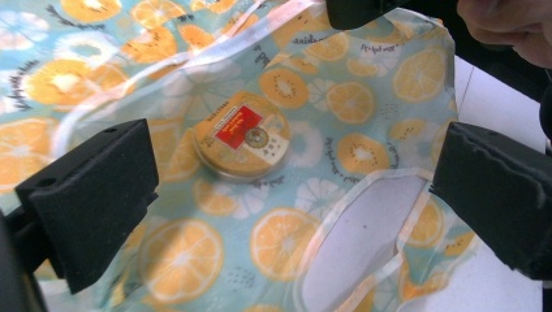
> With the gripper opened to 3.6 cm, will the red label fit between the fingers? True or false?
true
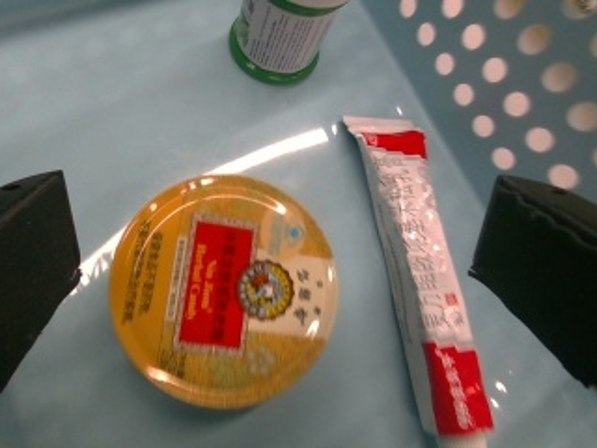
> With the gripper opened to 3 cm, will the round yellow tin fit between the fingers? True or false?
false
